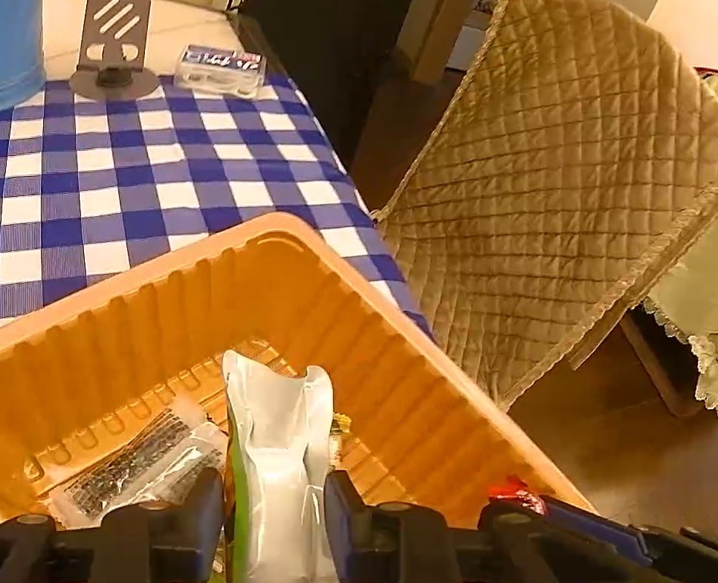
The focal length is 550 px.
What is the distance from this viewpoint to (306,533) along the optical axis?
136 millimetres

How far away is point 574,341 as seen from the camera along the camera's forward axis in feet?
2.371

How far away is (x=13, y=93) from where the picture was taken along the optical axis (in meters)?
0.402

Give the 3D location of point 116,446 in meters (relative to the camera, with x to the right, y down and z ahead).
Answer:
(-0.118, 0.075, 0.245)

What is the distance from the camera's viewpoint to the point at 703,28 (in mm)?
1479

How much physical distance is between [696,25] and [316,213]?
181.2 centimetres

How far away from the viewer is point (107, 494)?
0.209 meters

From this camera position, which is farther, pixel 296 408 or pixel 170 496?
pixel 170 496

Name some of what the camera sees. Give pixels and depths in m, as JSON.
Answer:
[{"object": "grey phone stand", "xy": [114, 45], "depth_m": 0.425}, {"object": "orange tray", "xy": [172, 316], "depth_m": 0.263}, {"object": "dark striped packet", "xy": [134, 465], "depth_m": 0.223}, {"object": "silver pouch", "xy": [279, 472], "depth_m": 0.145}]

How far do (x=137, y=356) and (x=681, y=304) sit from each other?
1.777 m

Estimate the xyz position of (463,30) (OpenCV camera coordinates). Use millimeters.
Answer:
(608, -1429, 2780)

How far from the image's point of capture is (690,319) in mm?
1565

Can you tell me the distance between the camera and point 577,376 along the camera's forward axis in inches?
62.79

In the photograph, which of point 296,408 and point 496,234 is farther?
point 496,234

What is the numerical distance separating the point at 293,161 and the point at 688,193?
46.0cm

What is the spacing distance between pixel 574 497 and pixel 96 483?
222 mm

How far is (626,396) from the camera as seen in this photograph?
5.301 ft

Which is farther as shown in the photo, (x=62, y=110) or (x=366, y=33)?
(x=366, y=33)
